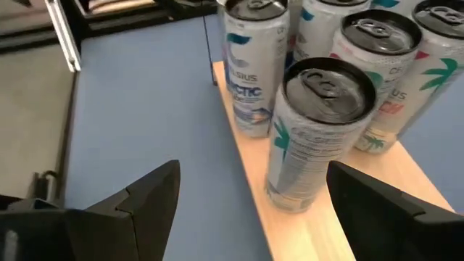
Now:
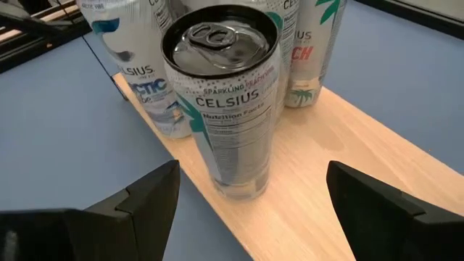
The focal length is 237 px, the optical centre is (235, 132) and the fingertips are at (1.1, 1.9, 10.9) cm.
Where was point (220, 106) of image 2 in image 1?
[308, 139]
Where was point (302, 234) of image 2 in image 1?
out of view
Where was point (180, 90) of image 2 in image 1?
[283, 116]
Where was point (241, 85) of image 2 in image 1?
[332, 132]
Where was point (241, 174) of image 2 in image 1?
[294, 190]
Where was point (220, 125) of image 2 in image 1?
[300, 151]
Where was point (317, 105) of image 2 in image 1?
[384, 156]
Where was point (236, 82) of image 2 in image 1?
[329, 129]
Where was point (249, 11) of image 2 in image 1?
[356, 73]
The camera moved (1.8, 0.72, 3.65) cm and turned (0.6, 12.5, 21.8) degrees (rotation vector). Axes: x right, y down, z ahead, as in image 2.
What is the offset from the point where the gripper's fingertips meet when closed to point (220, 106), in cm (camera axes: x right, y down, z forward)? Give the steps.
Match in image 1: (308, 139)
Lens distortion: small
Corrected for the turn = (308, 139) rotated by (-0.6, -12.5, -21.8) degrees = (253, 124)
Disparity in x = 253 − 220 = 33 px
Pixels from centre = 253 − 235 = 18 px
Depth = (focal length × move right − pixels from centre × move ahead) ÷ disparity = (237 × 1.8 − 18 × 3.65) ÷ 33 = (426.6 − 65.7) ÷ 33 = 360.9 ÷ 33 = 10.9 cm
Right of the camera = (x − centre x) × depth ÷ focal length = (220 − 235) × 10.9 ÷ 237 = -0.7 cm
Down from the camera = (y − centre y) × depth ÷ focal length = (106 − 132) × 10.9 ÷ 237 = -1.2 cm
Offset = (right, down, depth) − fingertips = (-0.7, -1.2, 10.9) − (1.1, 1.9, 10.9) = (-1.8, -3.1, 0.0) cm
Is that point where the fingertips would close? no
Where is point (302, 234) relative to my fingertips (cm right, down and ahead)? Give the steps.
Match in image 1: out of view, so can't triangulate
Estimated depth ≈ 20.6 cm
Right of the camera ≈ 5.9 cm
Down from the camera ≈ 9.0 cm
Offset = (right, down, depth) − fingertips = (5.9, 9.0, 20.6) − (1.1, 1.9, 10.9) = (4.8, 7.1, 9.7) cm
Is that point where the fingertips would close? no
